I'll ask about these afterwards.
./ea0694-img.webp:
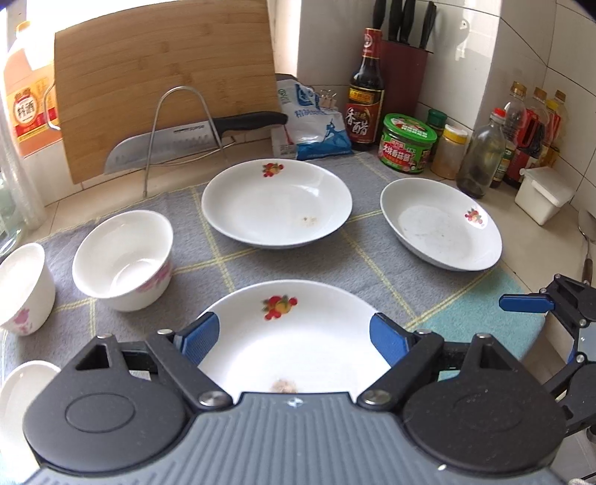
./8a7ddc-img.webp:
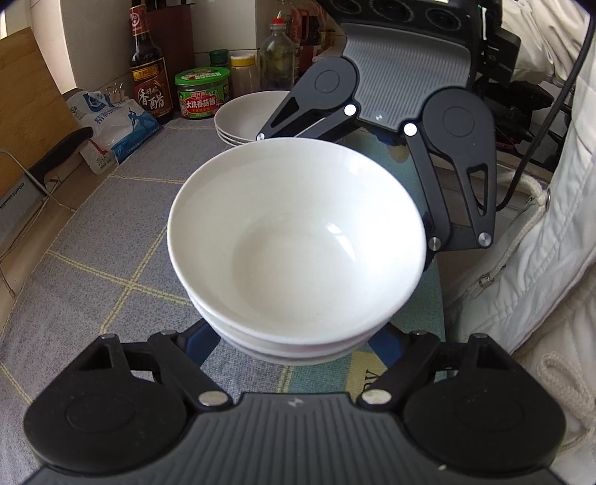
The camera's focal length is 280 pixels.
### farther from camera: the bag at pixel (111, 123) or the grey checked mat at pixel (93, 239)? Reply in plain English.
My answer is the bag.

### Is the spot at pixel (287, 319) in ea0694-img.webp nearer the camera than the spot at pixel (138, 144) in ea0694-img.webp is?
yes

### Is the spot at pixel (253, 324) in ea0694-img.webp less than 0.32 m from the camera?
yes

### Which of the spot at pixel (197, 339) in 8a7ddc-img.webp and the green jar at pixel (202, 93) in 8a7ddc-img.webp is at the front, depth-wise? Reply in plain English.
That would be the spot at pixel (197, 339) in 8a7ddc-img.webp.

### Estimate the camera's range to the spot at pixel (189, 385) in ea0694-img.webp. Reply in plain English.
I'd estimate 0.065 m.

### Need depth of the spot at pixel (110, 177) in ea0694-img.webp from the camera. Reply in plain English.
It's about 0.408 m away.

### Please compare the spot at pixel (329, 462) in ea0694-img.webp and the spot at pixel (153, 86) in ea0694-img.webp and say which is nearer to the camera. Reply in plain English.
The spot at pixel (329, 462) in ea0694-img.webp, it seems.

